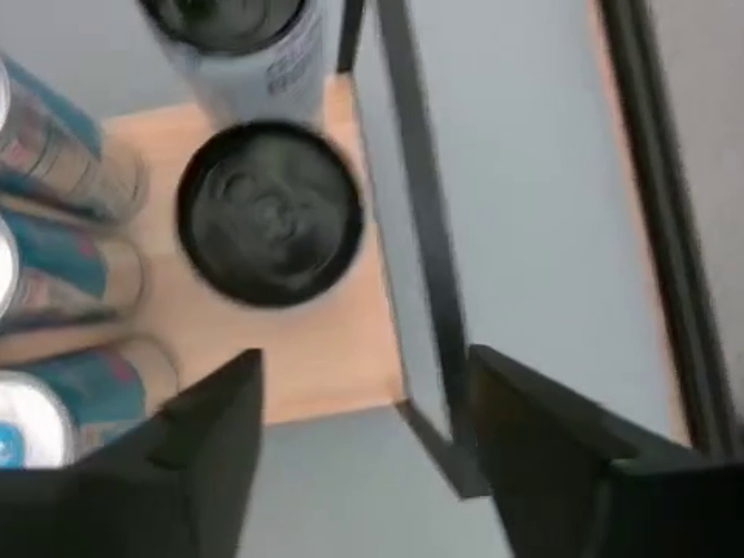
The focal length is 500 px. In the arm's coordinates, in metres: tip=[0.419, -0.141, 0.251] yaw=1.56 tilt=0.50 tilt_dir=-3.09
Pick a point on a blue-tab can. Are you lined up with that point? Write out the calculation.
Blue-tab can: pixel (25, 417)
Where the gripper would land: (331, 359)
Error right in the picture ≈ -0.105 m
Error up in the picture ≈ -0.018 m
Picture right, in the arm's axes = (cos(yaw), sin(yaw)) = (cos(1.56), sin(1.56)) = (0.011, 1.000)
Picture up, in the arm's axes = (-sin(yaw), cos(yaw)) = (-1.000, 0.011)
Move = error right · picture right + error up · picture up = -0.105 · (0.011, 1.000) + (-0.018) · (-1.000, 0.011) = (0.017, -0.105) m
New position = tip + move = (0.419, -0.141) + (0.017, -0.105) = (0.436, -0.246) m
Length of the move = √(0.017² + (-0.105)²) = 0.106 m
Lined up (within 0.02 m)? 0.106 ≥ 0.02, so no
